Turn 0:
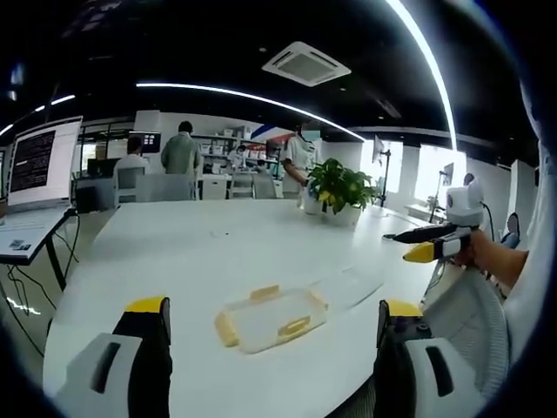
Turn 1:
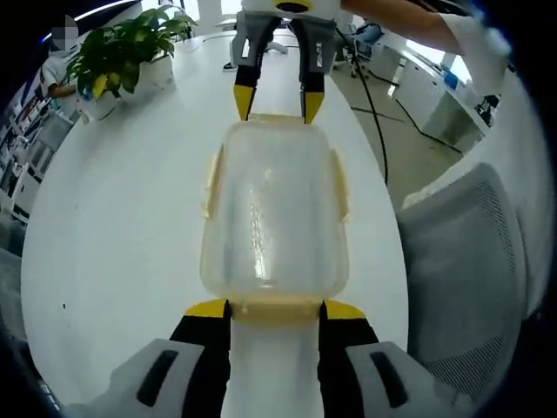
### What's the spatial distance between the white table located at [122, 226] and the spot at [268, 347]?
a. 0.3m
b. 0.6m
a

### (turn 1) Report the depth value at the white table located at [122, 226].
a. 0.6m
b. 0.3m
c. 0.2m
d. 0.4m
c

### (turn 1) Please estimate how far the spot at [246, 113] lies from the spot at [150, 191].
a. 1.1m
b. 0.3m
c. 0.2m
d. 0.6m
c

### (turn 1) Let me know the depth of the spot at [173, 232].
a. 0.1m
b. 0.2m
b

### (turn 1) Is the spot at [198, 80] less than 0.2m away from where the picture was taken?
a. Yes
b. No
b

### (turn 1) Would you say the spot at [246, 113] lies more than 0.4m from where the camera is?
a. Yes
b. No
b

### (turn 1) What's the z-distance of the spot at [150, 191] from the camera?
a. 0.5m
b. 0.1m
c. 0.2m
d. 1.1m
c

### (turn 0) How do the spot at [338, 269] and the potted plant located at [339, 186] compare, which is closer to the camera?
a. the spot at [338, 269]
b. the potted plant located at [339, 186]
a

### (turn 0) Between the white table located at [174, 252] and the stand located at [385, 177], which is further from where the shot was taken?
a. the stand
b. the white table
a

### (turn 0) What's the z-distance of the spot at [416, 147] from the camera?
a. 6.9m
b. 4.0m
b

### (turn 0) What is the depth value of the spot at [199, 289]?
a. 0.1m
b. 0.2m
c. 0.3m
c

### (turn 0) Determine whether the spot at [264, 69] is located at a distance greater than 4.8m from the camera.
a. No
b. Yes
a

